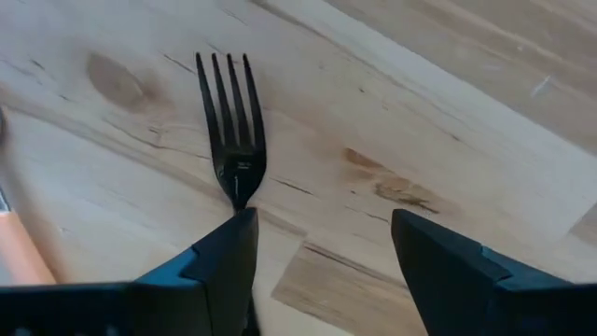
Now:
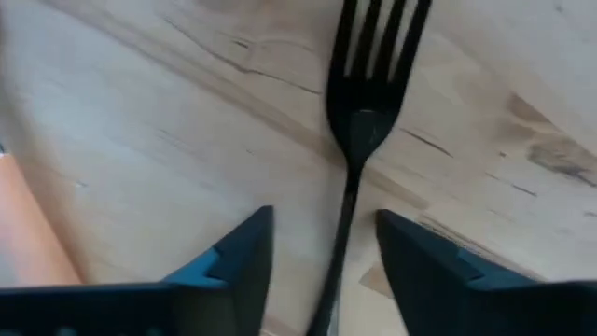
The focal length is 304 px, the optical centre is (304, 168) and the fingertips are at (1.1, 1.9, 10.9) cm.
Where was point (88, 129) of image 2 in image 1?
[63, 191]
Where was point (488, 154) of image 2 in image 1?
[341, 192]
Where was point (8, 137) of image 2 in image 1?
[12, 200]
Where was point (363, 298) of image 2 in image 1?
[276, 310]
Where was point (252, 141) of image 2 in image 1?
[171, 193]
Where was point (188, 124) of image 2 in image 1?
[128, 184]
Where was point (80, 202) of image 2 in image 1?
[62, 241]
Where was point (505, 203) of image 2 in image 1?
[364, 229]
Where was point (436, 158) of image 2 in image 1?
[303, 197]
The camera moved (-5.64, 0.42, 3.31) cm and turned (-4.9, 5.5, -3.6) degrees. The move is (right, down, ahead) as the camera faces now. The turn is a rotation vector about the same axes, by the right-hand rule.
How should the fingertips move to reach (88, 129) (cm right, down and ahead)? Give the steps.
In image 1: (63, 191)
Lens distortion: small
Corrected for the turn = (63, 191) rotated by (4.9, -5.5, 3.6) degrees = (11, 148)
Disparity in x = 11 - 88 = -77 px
Pixels from centre = 11 - 304 = -293 px
Depth = (focal length · move right - pixels from centre · move ahead) / disparity = (304 · (-5.64) - (-293) · 3.31) / (-77) = (-1714.56 - (-969.83)) / (-77) = -744.73 / (-77) = 9.7 cm
Right of the camera = (x - centre x) · depth / focal length = (88 - 304) · 9.7 / 304 = -6.9 cm
Down from the camera = (y - centre y) · depth / focal length = (129 - 168) · 9.7 / 304 = -1.2 cm
From the fingertips = (right, down, depth) - fingertips = (-6.9, -1.2, 9.7) - (1.1, 1.9, 10.9) = (-8.0, -3.1, -1.2) cm
Between the fingers? no
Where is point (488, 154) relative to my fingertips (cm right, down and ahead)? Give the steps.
In image 1: (341, 192)
Lens distortion: small
Corrected for the turn = (341, 192) rotated by (4.9, -5.5, 3.6) degrees = (311, 167)
Disparity in x = 311 - 488 = -177 px
Pixels from centre = 311 - 304 = 7 px
Depth = (focal length · move right - pixels from centre · move ahead) / disparity = (304 · (-5.64) - 7 · 3.31) / (-177) = (-1714.56 - 23.17) / (-177) = -1737.73 / (-177) = 9.8 cm
Right of the camera = (x - centre x) · depth / focal length = (488 - 304) · 9.8 / 304 = 5.9 cm
Down from the camera = (y - centre y) · depth / focal length = (154 - 168) · 9.8 / 304 = -0.5 cm
From the fingertips = (right, down, depth) - fingertips = (5.9, -0.5, 9.8) - (1.1, 1.9, 10.9) = (4.8, -2.4, -1.1) cm
Between the fingers? no
